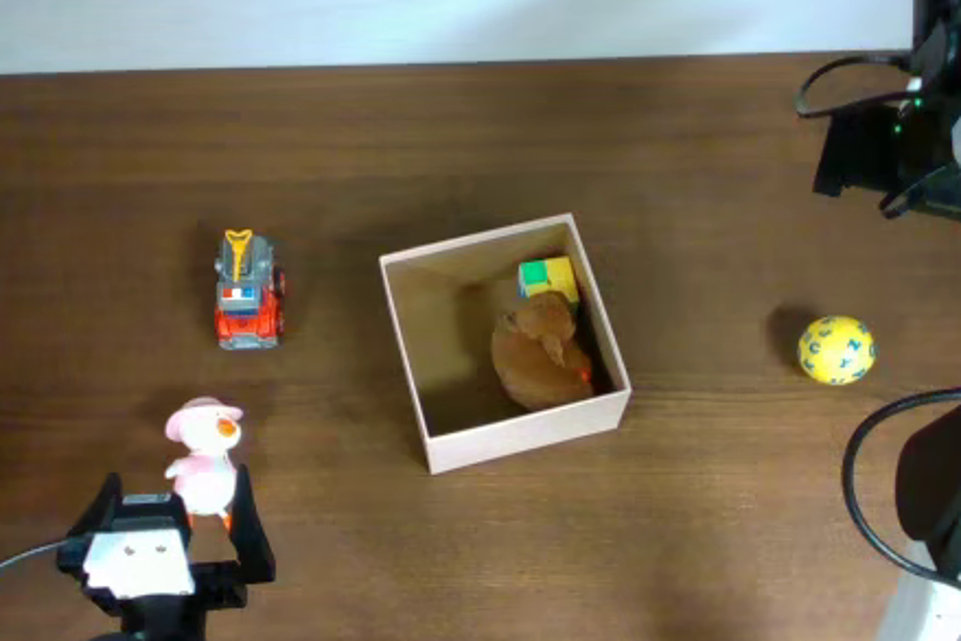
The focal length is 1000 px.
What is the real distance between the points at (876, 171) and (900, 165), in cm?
2.7
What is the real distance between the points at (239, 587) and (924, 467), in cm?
46.4
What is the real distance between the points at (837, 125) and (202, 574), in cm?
57.8
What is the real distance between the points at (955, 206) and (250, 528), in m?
0.561
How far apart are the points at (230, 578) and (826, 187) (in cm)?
53.2
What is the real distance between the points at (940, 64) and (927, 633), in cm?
33.6
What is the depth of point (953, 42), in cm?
57.2
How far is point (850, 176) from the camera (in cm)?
74.4
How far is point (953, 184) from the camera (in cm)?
73.1
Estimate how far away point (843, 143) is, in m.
0.769
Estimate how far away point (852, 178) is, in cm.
74.4
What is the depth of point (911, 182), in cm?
72.4
